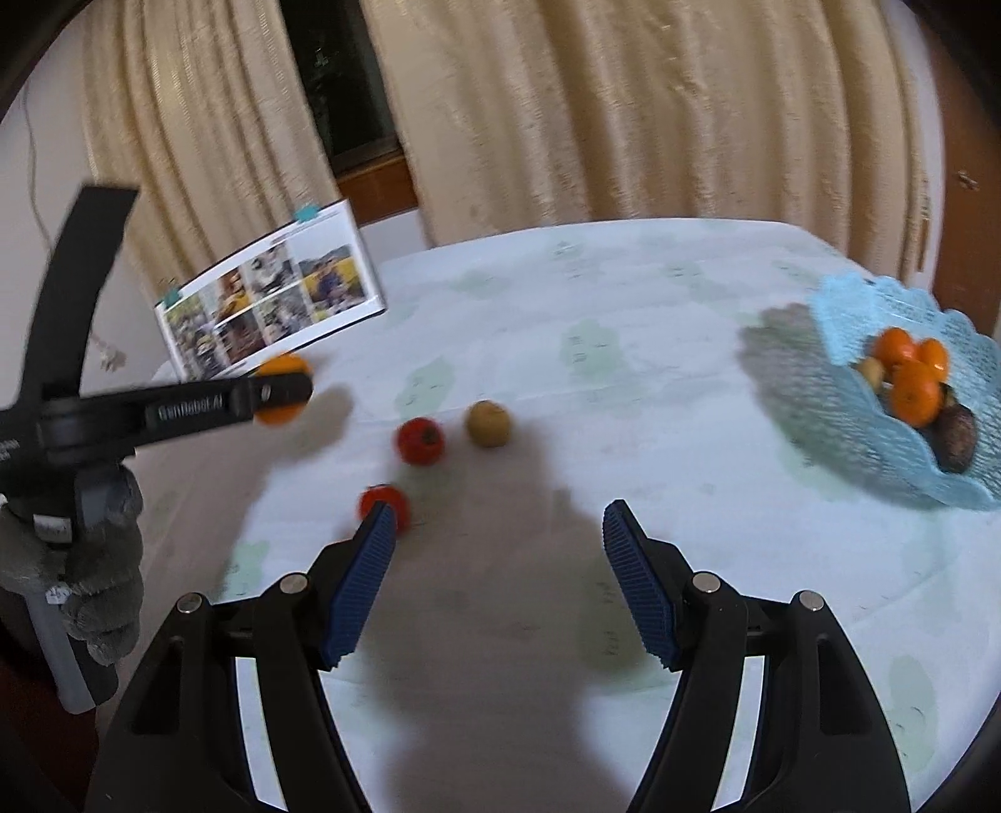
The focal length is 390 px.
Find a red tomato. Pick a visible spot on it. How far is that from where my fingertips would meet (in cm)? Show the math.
Where the fingertips would meet: at (499, 515), depth ~ 12.9 cm
Red tomato: at (418, 438), depth ~ 21.1 cm
Ahead = object depth - fingertip depth = 21.1 - 12.9 = 8.2 cm
Right of the fingertips ~ -4.4 cm
Down from the fingertips ~ -2.0 cm
Distance = sqrt(ahead**2 + right**2 + down**2) = sqrt(8.2**2 + (-4.4)**2 + (-2.0)**2) = 9.5 cm
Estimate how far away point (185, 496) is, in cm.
25.2
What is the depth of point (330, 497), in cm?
21.9
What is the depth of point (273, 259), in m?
0.368
